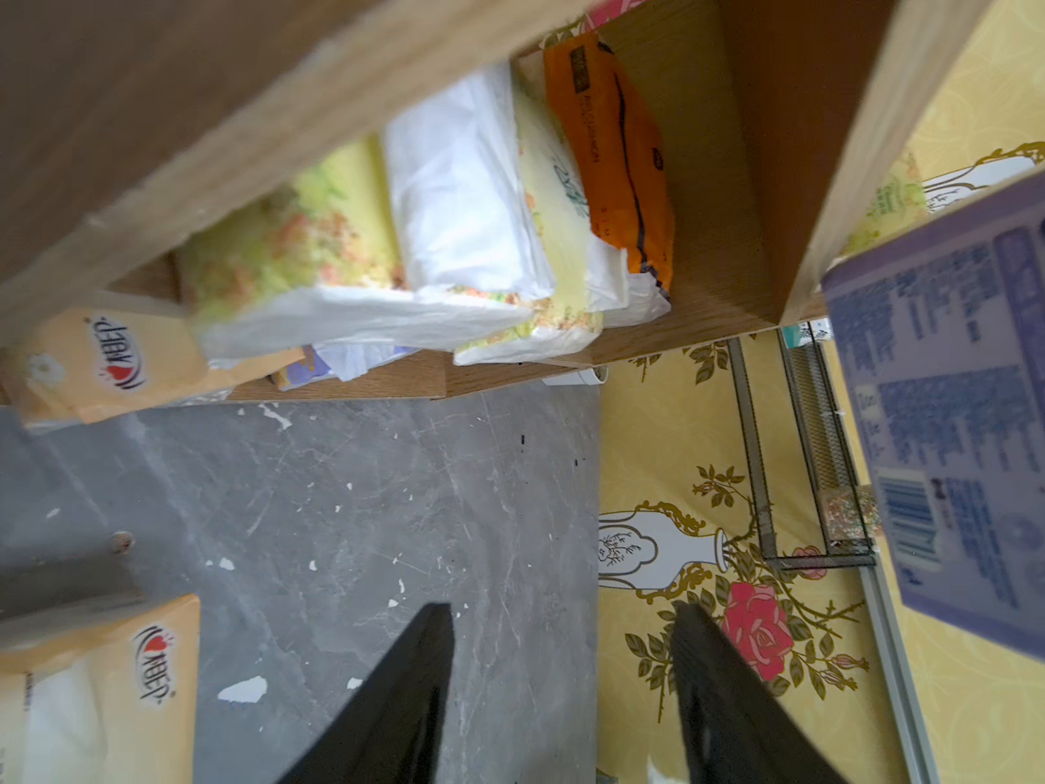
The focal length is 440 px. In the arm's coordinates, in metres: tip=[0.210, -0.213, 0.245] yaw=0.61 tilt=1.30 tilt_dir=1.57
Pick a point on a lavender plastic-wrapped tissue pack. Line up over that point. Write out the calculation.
Lavender plastic-wrapped tissue pack: at (1007, 319)
Going straight down, the gripper lands at: (106, 617)
Error right in the picture ≈ 0.055 m
Error up in the picture ≈ 0.073 m
Picture right, in the arm's axes = (cos(yaw), sin(yaw)) = (cos(0.61), sin(0.61)) = (0.820, 0.573)
Picture up, in the arm's axes = (-sin(yaw), cos(yaw)) = (-0.573, 0.820)
Move = error right * picture right + error up * picture up = 0.055 * (0.820, 0.573) + 0.073 * (-0.573, 0.820) = (0.003, 0.091) m
New position = tip + move = (0.210, -0.213) + (0.003, 0.091) = (0.213, -0.122) m
Length of the move = sqrt(0.003^2 + 0.091^2) = 0.091 m
Lined up to begin with (within 0.02 m)? 0.091 >= 0.02, so no
